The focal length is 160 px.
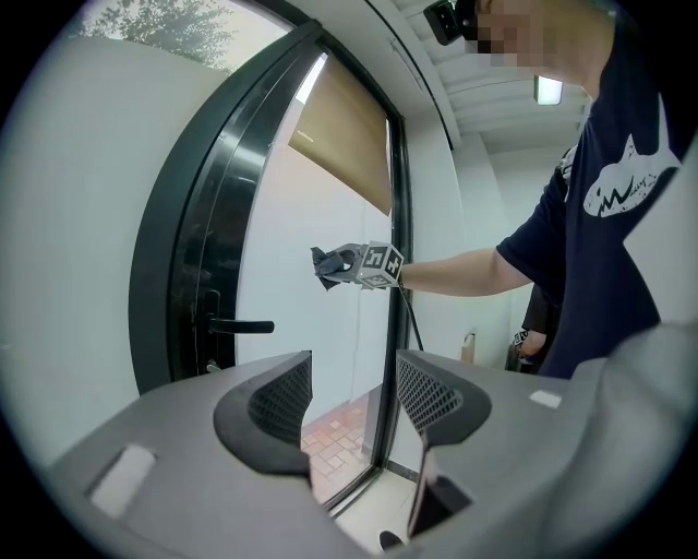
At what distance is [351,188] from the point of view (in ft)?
1.87

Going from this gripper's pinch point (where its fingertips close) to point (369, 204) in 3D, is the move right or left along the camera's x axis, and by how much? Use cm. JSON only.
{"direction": "right", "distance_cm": 7.1}

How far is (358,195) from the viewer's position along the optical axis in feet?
1.98

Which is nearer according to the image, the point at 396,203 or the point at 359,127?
the point at 359,127

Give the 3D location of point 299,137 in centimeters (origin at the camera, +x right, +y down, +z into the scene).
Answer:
(-14.8, -40.8, 38.1)

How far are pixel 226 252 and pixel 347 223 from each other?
1.287 ft

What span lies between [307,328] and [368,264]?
0.815 feet

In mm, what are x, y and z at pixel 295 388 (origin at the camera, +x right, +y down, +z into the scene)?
(-34, 69, 88)

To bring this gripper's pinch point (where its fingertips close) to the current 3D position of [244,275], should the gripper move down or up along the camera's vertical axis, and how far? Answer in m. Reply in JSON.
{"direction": "up", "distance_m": 0.057}

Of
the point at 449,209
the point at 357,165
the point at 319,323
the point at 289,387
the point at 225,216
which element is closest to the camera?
the point at 289,387

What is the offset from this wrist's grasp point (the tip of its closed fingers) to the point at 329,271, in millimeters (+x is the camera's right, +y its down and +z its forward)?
(-59, -69, 297)

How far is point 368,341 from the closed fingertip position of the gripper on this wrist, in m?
0.58

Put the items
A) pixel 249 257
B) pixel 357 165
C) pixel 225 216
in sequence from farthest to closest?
pixel 357 165 → pixel 249 257 → pixel 225 216

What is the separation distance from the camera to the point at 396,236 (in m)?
0.83

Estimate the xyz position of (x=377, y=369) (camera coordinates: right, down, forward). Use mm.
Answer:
(129, 430, 703)

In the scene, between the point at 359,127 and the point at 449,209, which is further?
the point at 449,209

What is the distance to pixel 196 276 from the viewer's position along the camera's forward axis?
0.701 feet

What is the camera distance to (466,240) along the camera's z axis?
0.71 m

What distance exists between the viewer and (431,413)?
72mm

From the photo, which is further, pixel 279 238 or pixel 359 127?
pixel 359 127

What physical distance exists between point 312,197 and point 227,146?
25.6 cm

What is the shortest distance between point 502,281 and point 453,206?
63.3cm

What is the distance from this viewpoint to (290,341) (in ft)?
1.30

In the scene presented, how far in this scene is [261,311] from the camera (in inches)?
13.53

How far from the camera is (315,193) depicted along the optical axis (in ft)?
1.49

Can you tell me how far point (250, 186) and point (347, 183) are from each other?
1.163ft

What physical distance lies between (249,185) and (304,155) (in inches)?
8.38
